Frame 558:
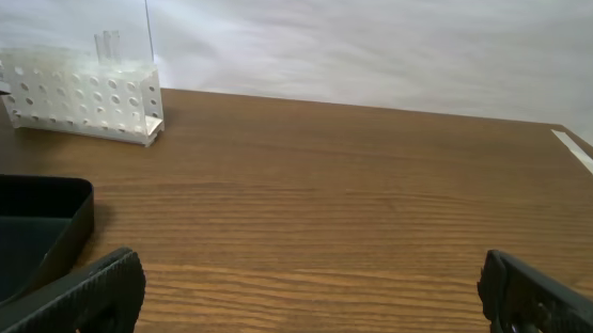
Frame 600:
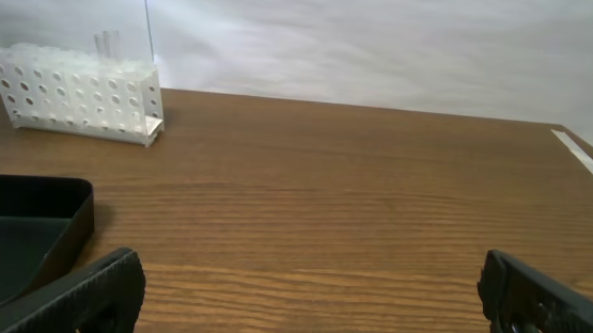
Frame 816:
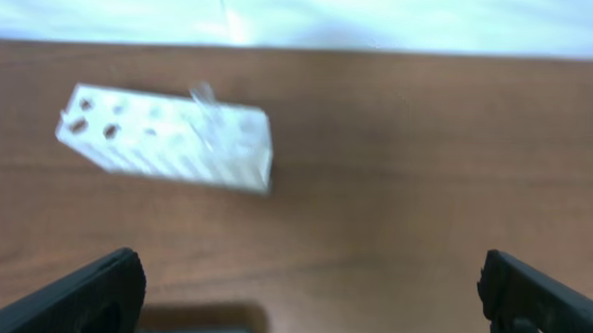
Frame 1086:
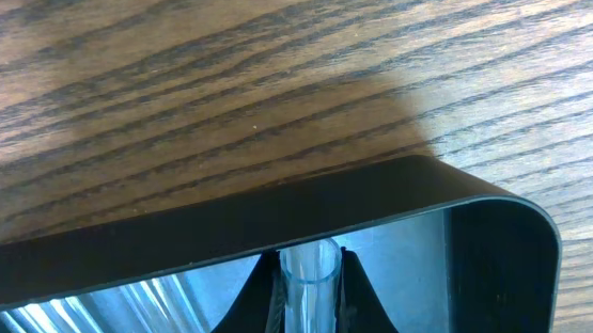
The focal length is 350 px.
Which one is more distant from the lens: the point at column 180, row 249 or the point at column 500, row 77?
the point at column 500, row 77
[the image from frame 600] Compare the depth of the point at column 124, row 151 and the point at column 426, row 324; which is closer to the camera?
the point at column 426, row 324
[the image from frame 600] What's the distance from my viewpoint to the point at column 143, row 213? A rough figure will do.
around 35 cm
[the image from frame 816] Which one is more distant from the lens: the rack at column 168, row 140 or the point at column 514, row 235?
the point at column 514, row 235
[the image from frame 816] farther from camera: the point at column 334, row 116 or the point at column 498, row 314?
the point at column 334, row 116
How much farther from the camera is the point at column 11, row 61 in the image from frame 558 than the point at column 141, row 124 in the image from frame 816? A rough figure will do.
9 cm
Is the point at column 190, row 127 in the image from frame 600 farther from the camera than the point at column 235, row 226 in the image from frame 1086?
yes
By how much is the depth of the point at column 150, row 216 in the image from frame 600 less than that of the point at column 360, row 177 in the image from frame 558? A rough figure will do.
9 cm
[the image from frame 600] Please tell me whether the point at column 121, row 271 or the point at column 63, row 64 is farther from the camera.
the point at column 63, row 64
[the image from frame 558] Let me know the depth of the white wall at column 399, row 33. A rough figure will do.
around 56 cm
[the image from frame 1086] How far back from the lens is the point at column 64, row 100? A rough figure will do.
around 10 cm
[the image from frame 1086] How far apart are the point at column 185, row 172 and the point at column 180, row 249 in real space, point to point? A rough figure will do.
around 4 cm
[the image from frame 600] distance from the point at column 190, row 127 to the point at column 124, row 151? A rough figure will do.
around 10 cm
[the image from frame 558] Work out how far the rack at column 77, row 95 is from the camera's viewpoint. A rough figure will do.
around 43 cm
